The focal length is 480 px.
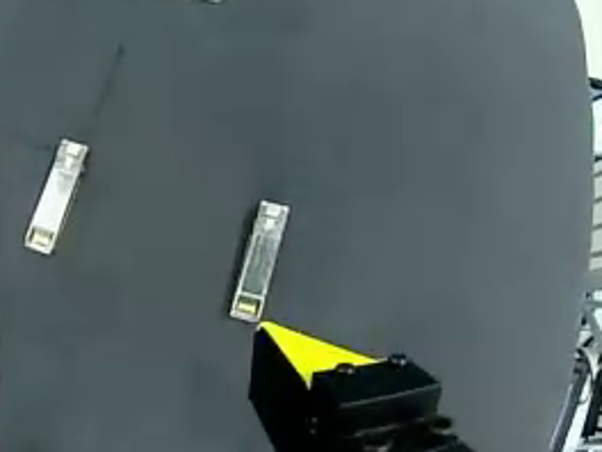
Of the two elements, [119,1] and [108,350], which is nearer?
[108,350]

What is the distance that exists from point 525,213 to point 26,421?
30.5 centimetres

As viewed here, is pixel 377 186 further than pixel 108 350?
Yes

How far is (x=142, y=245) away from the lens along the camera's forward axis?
22.4 cm

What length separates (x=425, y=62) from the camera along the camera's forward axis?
28.5 cm

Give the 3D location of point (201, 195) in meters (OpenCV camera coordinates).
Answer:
(-0.049, -0.015, 0.235)

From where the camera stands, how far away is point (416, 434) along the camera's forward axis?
8.1cm

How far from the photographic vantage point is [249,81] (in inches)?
9.92

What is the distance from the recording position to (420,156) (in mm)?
272

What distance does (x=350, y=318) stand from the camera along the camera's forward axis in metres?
0.245

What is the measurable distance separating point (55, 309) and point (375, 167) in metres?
0.181

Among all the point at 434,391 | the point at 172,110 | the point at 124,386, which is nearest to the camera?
the point at 434,391

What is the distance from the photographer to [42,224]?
209mm

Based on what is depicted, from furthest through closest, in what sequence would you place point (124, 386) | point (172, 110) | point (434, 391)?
point (172, 110) → point (124, 386) → point (434, 391)

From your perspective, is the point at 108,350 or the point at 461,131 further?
the point at 461,131

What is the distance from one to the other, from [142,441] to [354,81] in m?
0.222

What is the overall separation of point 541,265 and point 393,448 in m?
0.250

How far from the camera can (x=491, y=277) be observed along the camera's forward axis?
272mm

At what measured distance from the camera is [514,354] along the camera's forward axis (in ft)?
0.882

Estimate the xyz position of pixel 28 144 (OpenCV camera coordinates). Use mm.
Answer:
(-139, -40, 215)

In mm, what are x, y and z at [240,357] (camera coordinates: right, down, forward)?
(-26, 64, 228)

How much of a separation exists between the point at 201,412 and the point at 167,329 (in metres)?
0.045

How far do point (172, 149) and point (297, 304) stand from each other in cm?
10.1
